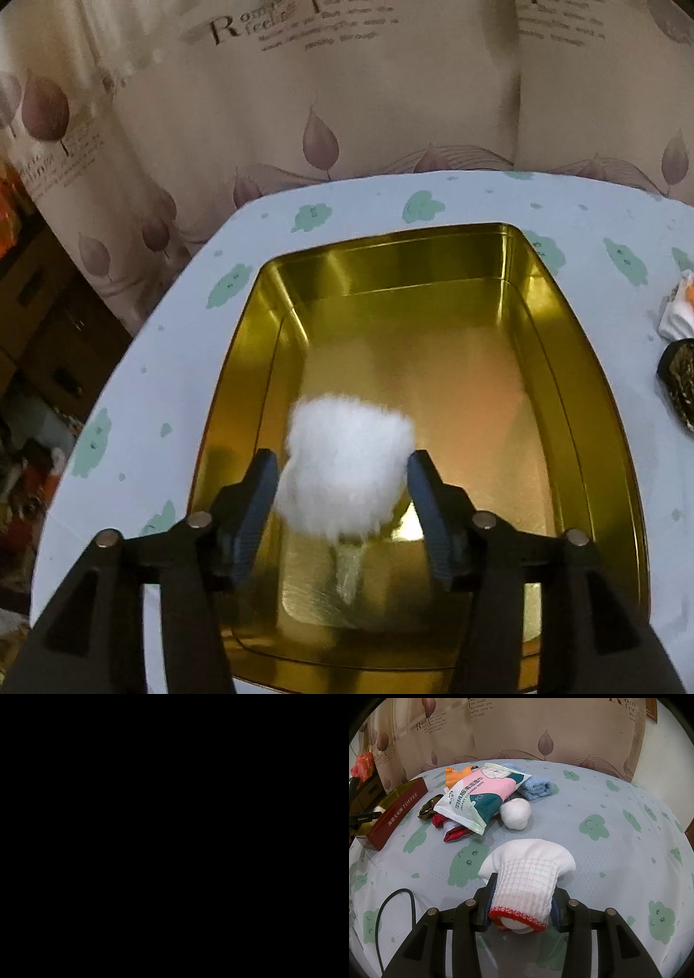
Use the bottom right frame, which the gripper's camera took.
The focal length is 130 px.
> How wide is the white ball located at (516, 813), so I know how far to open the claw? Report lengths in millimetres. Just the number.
38
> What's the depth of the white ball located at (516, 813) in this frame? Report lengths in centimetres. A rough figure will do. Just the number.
15
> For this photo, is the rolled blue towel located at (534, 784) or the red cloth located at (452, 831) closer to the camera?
red cloth
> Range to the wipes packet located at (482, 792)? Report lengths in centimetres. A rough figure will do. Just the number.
15
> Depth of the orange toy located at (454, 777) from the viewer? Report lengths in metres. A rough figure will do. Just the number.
0.20
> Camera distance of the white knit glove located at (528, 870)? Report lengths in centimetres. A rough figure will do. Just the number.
9
